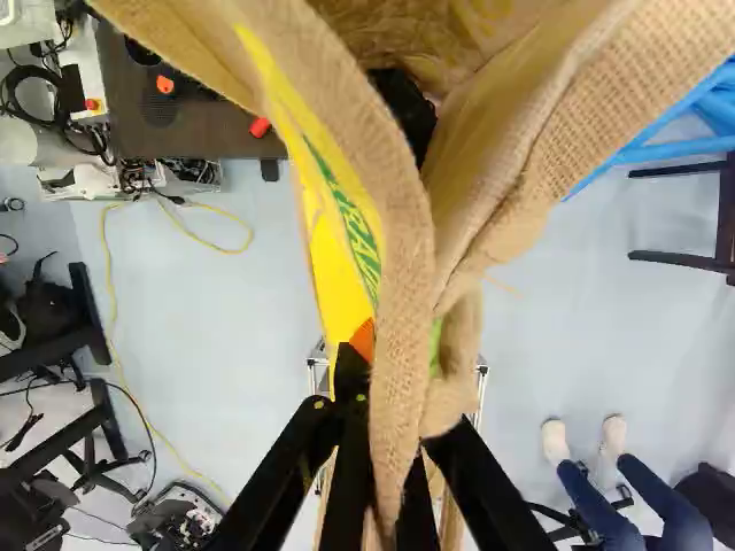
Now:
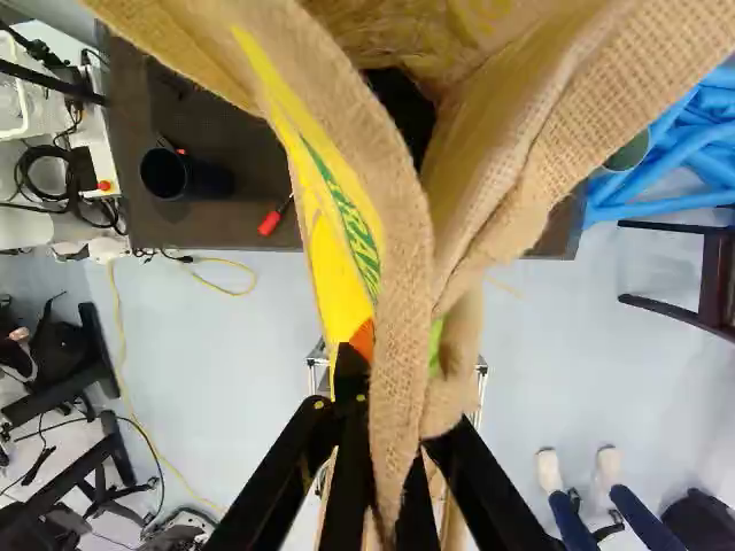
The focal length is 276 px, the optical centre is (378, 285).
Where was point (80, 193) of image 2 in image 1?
[69, 120]
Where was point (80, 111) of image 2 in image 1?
[71, 27]
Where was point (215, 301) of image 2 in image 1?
[209, 260]
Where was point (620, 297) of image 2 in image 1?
[630, 254]
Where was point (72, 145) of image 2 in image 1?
[61, 63]
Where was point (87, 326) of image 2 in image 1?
[77, 286]
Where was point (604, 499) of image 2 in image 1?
[612, 472]
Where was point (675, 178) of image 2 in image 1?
[683, 122]
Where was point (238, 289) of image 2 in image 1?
[232, 247]
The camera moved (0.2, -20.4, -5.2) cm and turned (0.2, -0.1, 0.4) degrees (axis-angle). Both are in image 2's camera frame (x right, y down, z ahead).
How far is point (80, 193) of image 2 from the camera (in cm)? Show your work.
Same point in image 1: (69, 120)
Lens distortion: too large to triangulate
Depth ≈ 80.8 cm
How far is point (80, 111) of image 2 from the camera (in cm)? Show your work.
Same point in image 1: (71, 27)
Lens distortion: too large to triangulate
Depth ≈ 72.3 cm
